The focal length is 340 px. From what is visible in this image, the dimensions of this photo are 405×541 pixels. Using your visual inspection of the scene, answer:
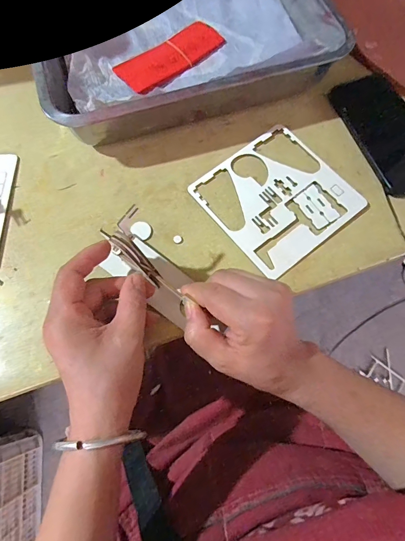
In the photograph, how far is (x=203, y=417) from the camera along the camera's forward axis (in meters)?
0.466

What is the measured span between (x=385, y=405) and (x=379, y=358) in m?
0.861

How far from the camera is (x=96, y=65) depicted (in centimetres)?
41.9

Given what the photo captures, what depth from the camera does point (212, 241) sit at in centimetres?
35.8

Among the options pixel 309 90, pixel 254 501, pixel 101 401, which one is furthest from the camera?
pixel 309 90

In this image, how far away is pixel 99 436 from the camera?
0.240 m

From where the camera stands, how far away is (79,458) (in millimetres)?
236

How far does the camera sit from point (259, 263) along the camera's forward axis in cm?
34.7

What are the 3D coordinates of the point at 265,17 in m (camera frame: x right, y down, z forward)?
(0.085, -0.338, 0.451)

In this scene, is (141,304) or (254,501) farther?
(254,501)

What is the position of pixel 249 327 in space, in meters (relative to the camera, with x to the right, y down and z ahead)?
(0.035, 0.043, 0.252)

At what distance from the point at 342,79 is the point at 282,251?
25.6cm

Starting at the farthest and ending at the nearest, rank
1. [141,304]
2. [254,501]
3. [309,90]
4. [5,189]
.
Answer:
[309,90], [5,189], [254,501], [141,304]

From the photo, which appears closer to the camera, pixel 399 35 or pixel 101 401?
pixel 101 401

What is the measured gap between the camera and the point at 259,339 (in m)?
0.252

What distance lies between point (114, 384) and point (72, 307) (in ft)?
0.215

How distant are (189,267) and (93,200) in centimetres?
13.5

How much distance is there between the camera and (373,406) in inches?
11.07

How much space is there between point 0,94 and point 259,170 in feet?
1.103

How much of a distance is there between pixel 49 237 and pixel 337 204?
315 mm

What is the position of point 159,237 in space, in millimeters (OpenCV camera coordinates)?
(-46, -35, 359)

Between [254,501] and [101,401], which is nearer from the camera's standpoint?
[101,401]

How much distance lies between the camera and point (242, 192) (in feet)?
1.233
